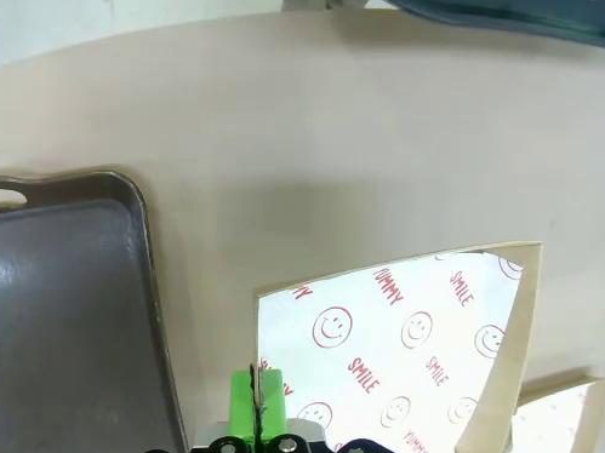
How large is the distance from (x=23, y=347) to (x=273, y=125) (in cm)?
27.7

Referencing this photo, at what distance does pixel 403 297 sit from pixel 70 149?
26.8 centimetres

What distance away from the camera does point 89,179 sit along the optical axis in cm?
29.1

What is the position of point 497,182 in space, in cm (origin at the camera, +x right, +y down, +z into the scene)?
(16.5, -3.9, 34.7)

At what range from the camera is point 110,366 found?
32.0 cm

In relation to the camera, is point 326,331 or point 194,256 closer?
point 326,331

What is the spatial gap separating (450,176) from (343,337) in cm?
22.2

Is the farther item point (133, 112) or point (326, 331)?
point (133, 112)

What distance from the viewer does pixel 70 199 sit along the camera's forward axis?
0.986ft

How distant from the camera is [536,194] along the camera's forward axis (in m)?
0.353

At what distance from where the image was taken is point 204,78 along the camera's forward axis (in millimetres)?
308

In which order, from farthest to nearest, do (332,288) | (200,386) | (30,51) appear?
(30,51)
(200,386)
(332,288)

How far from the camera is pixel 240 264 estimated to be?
1.075 ft

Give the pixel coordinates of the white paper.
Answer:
(395, 348)

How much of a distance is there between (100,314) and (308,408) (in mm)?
220

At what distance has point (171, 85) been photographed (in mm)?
306

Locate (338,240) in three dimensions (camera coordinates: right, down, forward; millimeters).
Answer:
(28, 10, 335)

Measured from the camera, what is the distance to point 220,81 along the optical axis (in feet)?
1.017

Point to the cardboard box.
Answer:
(525, 325)
